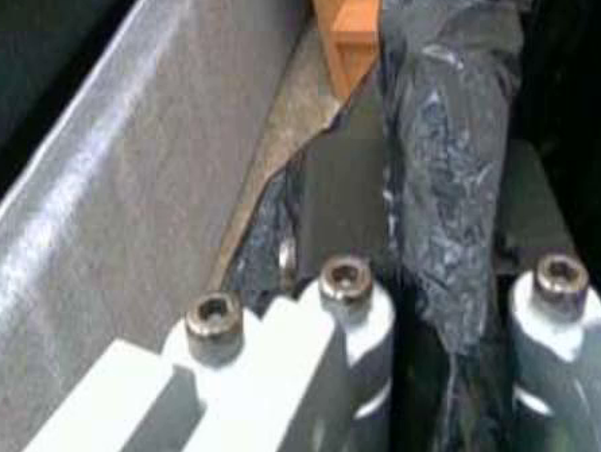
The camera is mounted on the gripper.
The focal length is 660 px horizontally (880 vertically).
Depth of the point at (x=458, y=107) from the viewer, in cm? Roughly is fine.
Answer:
10
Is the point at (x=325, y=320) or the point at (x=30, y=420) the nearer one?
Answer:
point at (x=325, y=320)
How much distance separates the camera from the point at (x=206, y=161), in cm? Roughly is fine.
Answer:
57
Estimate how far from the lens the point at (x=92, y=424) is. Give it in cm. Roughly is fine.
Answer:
8
